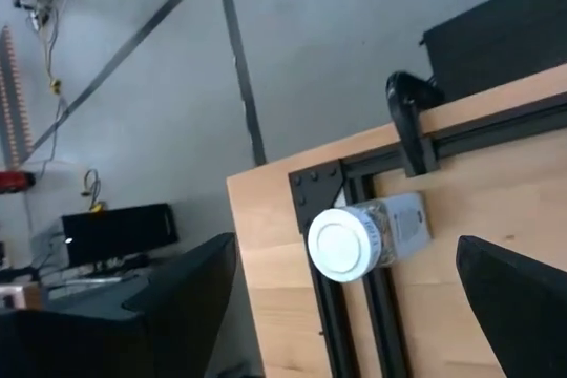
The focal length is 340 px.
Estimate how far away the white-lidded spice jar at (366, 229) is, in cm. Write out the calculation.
Physical size ≈ 3.8 cm
Opposite edges: (361, 204), (374, 267)
Size in the image = √((374 − 361)² + (267 − 204)²) = 64 px
Distance = focal length × physical size ÷ size in the image = 340 × 3.8 ÷ 64 = 20.2 cm
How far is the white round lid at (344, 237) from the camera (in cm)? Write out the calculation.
Physical size ≈ 4.3 cm
Opposite edges: (344, 209), (344, 281)
Size in the image = 281 − 209 = 72 px
Distance = focal length × physical size ÷ size in the image = 340 × 4.3 ÷ 72 = 20.3 cm
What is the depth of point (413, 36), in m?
1.111
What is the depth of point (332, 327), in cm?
32.2
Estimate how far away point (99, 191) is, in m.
2.551
